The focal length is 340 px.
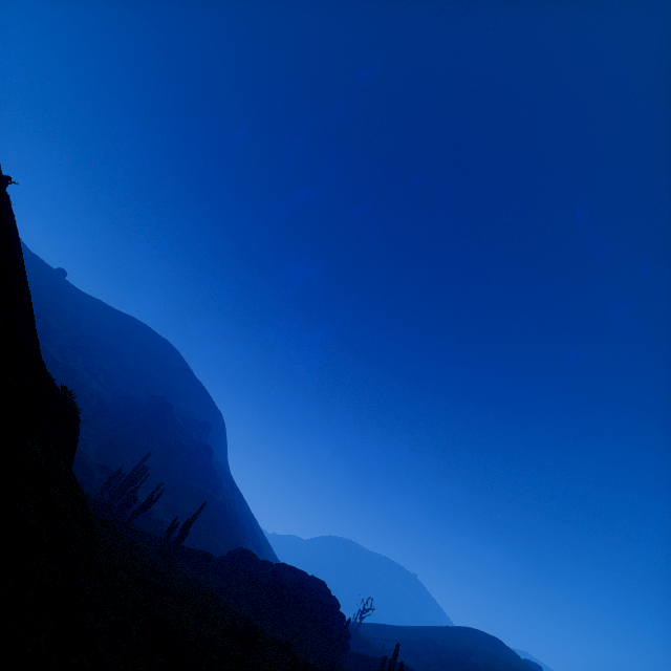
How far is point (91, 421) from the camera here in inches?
2404

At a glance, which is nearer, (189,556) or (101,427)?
(189,556)

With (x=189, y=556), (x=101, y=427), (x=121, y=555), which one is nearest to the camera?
(x=121, y=555)

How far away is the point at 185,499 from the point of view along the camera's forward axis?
60.2m

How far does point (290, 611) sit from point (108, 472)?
3253cm

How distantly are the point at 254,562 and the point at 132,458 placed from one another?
38.4 metres

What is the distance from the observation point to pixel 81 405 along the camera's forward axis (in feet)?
202

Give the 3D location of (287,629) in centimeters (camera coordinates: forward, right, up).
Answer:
(2705, -385, -2371)

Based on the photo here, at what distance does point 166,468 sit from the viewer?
64.1 metres

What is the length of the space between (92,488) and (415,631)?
75224mm

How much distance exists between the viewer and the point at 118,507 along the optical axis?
96.3 feet

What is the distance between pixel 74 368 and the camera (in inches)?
2741

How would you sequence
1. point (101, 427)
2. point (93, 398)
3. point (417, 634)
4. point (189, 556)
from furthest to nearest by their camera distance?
1. point (417, 634)
2. point (93, 398)
3. point (101, 427)
4. point (189, 556)

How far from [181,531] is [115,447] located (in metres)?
47.3

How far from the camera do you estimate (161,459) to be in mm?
64875

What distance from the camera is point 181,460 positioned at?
69000mm

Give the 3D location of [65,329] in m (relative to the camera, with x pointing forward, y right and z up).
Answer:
(78.81, -63.42, 1.35)

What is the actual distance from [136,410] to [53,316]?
31.5 m

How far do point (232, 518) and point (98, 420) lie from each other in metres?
32.3

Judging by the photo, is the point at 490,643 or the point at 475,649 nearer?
the point at 475,649

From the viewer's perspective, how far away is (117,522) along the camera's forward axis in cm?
2403

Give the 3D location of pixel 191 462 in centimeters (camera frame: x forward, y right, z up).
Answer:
(7144, -3070, -2712)

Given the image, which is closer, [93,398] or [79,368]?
[93,398]
